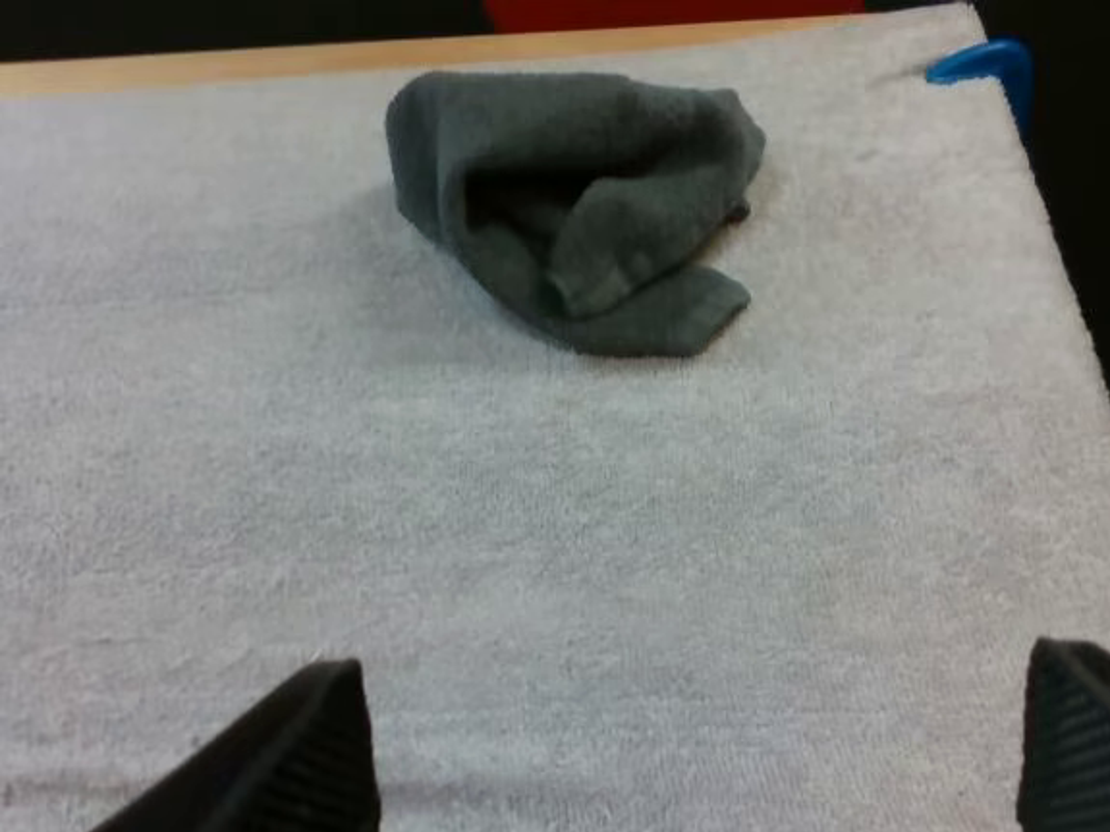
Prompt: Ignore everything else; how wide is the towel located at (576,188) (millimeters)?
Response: 151 millimeters.

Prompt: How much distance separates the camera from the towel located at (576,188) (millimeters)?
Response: 514 millimeters.

